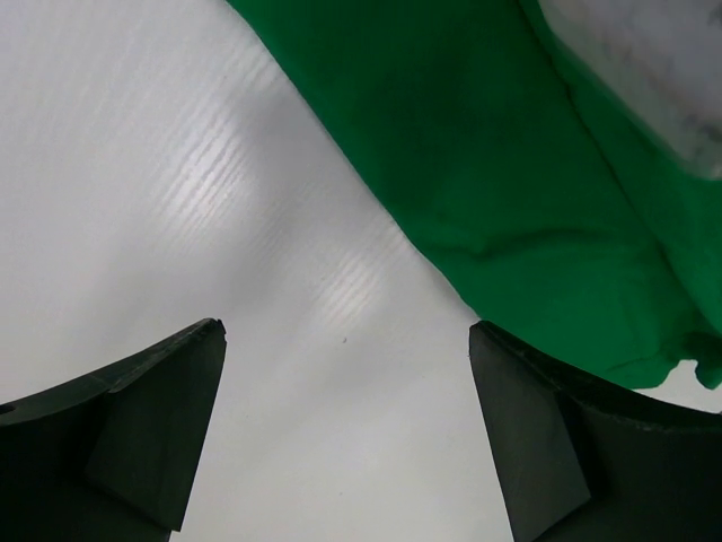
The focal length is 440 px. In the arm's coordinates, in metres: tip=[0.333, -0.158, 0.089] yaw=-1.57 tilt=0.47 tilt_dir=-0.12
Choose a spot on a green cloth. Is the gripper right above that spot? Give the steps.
Green cloth: pixel (578, 242)
Going straight down, the gripper lands at: (343, 247)
Gap right in the image ≈ 0.119 m
Gap up in the image ≈ -0.001 m
Image right, in the arm's axes = (cos(yaw), sin(yaw)) = (cos(-1.57), sin(-1.57)) = (0.001, -1.000)
Image up, in the arm's axes = (-sin(yaw), cos(yaw)) = (1.000, 0.001)
Move = gap right × image right + gap up × image up = 0.119 × (0.001, -1.000) + (-0.001) × (1.000, 0.001) = (-0.001, -0.119) m
New position = tip + move = (0.333, -0.158) + (-0.001, -0.119) = (0.332, -0.277) m
Distance to move = √((-0.001)² + (-0.119)²) = 0.119 m
Lined up (within 0.02 m)? 0.119 ≥ 0.02, so no
